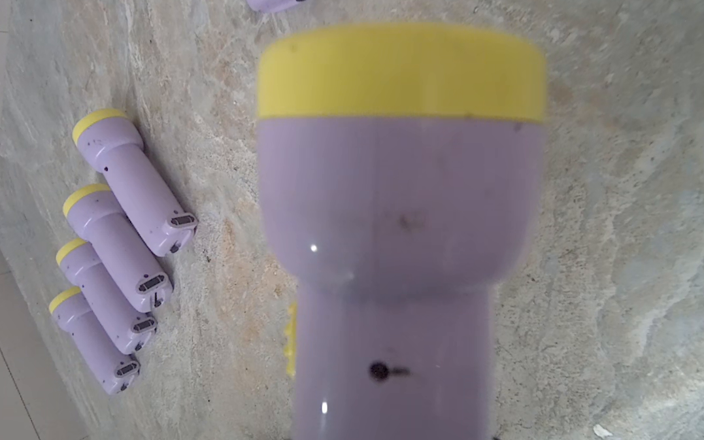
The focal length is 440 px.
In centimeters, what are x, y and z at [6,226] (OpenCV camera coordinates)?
(-55.6, 0.9, 75.3)

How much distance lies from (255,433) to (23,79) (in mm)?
483

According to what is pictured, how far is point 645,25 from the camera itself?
0.151 m

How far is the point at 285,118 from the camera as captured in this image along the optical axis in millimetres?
68

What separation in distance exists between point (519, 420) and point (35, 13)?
1.924 ft

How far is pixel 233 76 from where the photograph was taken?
307 mm

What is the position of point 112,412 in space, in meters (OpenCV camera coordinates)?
(-0.322, 0.242, 0.626)

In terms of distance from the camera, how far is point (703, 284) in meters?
0.158

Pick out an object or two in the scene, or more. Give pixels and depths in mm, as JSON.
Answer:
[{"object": "purple flashlight", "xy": [398, 200], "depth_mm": 61}]

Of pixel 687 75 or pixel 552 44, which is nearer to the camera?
pixel 687 75

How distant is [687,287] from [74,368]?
0.774 metres

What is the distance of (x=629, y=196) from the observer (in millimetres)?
167

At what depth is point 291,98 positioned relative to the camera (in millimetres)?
66

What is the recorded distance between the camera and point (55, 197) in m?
0.579

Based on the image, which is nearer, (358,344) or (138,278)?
(358,344)

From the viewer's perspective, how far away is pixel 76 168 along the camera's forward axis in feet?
1.692

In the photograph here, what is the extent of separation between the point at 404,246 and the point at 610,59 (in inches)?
5.83

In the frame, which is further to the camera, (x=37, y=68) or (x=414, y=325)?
(x=37, y=68)
